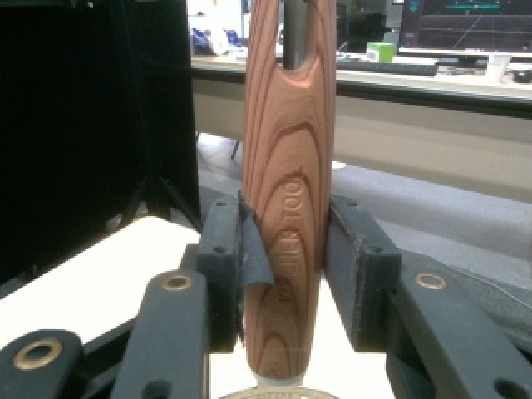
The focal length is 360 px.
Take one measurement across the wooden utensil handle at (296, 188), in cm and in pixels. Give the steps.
True span ≈ 2.3 cm
Opposite edges: (243, 187), (328, 190)
Span in pixels = √((328 - 243)² + (190 - 187)²) = 85 px
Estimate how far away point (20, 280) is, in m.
1.322
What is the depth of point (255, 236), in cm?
9.1
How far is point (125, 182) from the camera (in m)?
1.541
